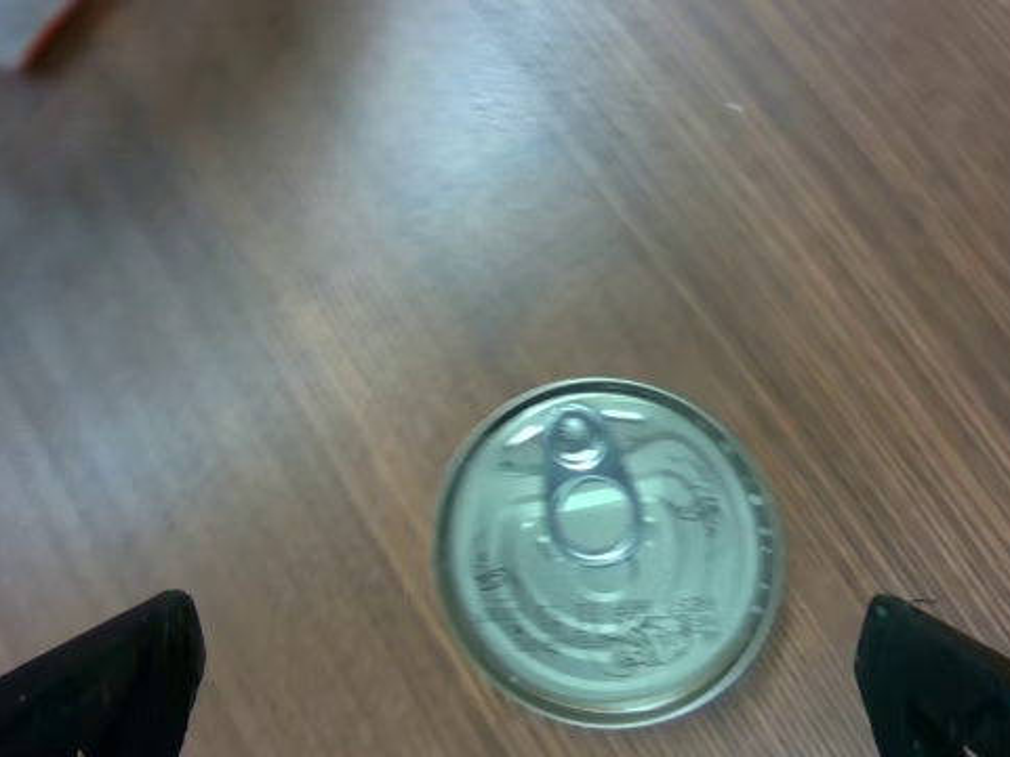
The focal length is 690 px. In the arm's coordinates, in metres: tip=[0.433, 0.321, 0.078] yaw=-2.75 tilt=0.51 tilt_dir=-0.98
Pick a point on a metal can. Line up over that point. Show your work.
Metal can: pixel (609, 549)
Spot straight below the gripper: (561, 544)
Error right in the picture ≈ 0.011 m
Error up in the picture ≈ -0.001 m
Picture right, in the arm's axes = (cos(yaw), sin(yaw)) = (cos(-2.75), sin(-2.75)) = (-0.924, -0.382)
Picture up, in the arm's axes = (-sin(yaw), cos(yaw)) = (0.382, -0.924)
Move = error right · picture right + error up · picture up = 0.011 · (-0.924, -0.382) + (-0.001) · (0.382, -0.924) = (-0.011, -0.003) m
Goal = tip + move = (0.433, 0.321) + (-0.011, -0.003) = (0.422, 0.318) m
Distance to move = √((-0.011)² + (-0.003)²) = 0.011 m
Lined up already (within 0.02 m)? 0.011 < 0.02, so yes
